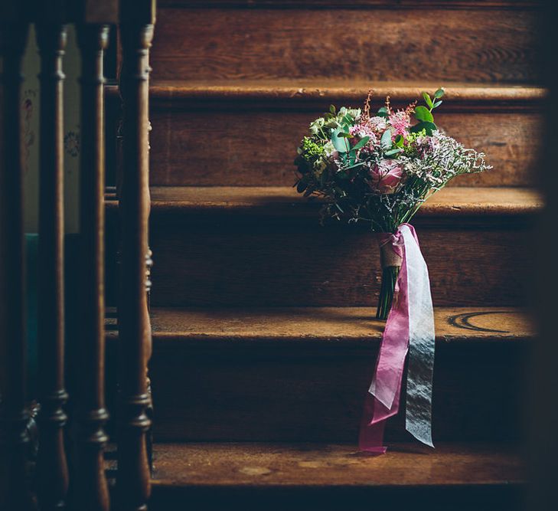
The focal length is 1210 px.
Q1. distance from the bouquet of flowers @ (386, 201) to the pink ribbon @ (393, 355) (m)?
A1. Approximately 0.23 m

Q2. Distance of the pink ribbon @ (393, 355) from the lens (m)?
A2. Approximately 1.74 m

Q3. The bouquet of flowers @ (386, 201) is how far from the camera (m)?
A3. Approximately 1.79 m

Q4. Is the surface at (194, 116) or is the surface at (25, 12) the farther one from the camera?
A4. The surface at (194, 116)

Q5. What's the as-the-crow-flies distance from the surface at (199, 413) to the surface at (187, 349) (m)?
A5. Approximately 0.10 m

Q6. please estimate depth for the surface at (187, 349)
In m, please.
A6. Approximately 1.77 m

